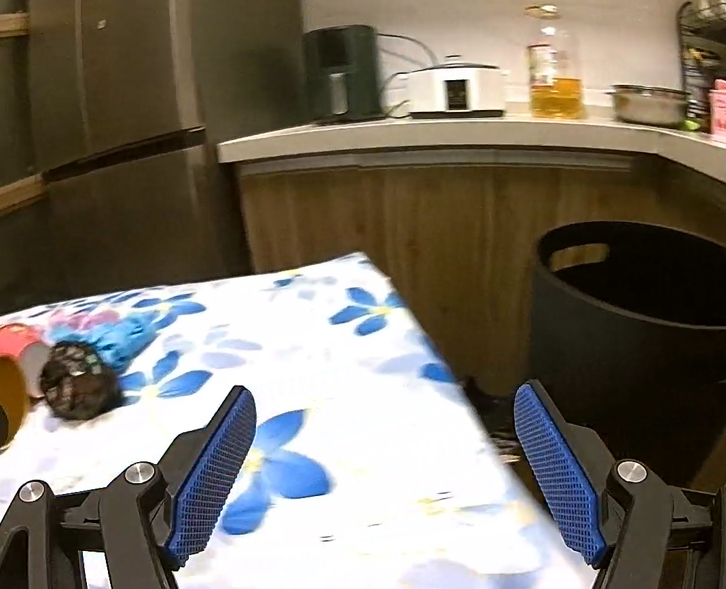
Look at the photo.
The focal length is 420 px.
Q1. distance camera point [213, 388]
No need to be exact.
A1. 30 cm

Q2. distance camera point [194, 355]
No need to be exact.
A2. 35 cm

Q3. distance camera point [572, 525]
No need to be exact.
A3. 7 cm

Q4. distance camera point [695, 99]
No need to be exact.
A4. 83 cm

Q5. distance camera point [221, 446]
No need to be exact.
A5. 9 cm

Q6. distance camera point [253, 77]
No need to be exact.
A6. 102 cm

